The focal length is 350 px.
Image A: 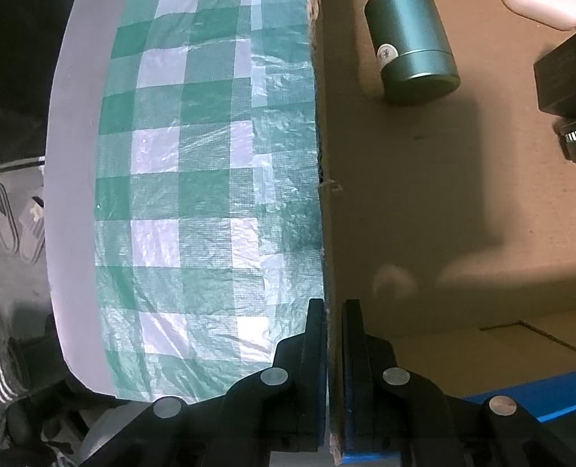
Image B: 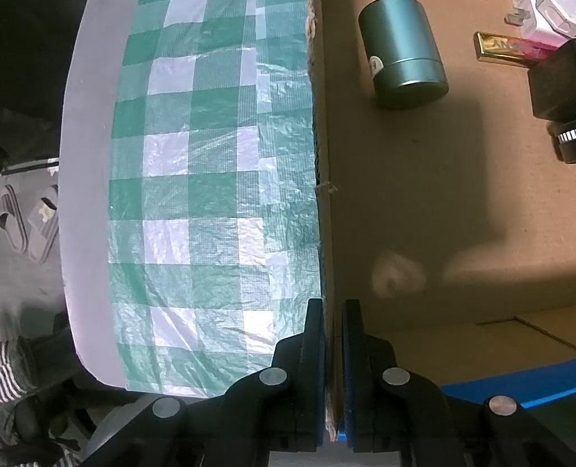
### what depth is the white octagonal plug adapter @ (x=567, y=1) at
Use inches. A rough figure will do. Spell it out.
Five inches

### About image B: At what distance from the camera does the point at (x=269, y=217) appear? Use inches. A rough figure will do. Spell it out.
Eight inches

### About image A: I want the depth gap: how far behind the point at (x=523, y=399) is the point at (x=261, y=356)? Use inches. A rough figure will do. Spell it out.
Four inches

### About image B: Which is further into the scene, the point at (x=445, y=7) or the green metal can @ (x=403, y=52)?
The point at (x=445, y=7)

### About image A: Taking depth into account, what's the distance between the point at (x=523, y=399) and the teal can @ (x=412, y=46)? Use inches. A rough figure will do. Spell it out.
Seven inches

